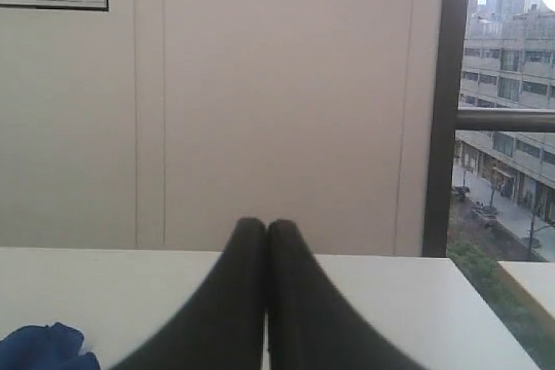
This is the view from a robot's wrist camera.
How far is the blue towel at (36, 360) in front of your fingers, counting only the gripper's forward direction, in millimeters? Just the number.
259
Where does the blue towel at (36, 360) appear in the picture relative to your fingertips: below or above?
below
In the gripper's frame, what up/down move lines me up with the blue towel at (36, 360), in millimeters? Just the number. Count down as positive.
290
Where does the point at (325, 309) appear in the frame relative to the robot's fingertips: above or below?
below
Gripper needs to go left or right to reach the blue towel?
left
